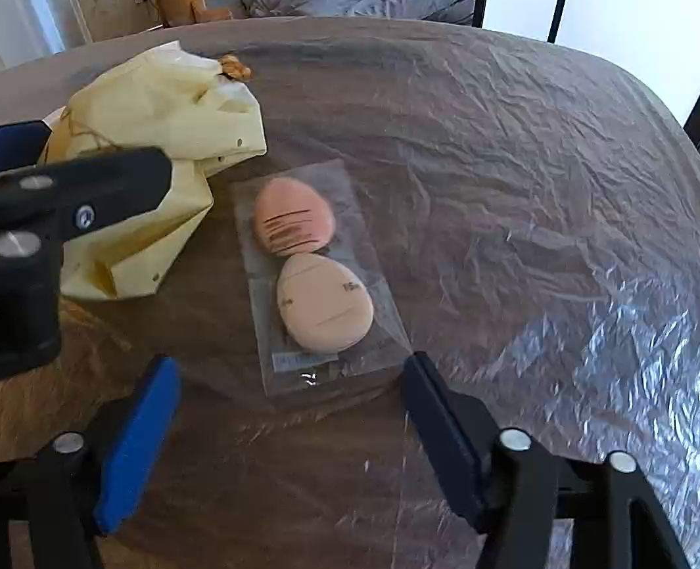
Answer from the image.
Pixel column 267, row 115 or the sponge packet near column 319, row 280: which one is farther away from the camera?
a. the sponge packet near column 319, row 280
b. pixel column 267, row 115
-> b
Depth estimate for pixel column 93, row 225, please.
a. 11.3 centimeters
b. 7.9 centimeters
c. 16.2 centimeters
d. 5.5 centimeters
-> b
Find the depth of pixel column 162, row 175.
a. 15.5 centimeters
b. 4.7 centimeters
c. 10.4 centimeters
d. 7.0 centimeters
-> c
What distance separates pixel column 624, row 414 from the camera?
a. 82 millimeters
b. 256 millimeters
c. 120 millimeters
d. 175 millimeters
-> c
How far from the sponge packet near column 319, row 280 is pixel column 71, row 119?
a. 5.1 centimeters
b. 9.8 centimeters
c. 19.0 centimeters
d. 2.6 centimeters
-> b
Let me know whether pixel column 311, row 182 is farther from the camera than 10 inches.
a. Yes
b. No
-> b
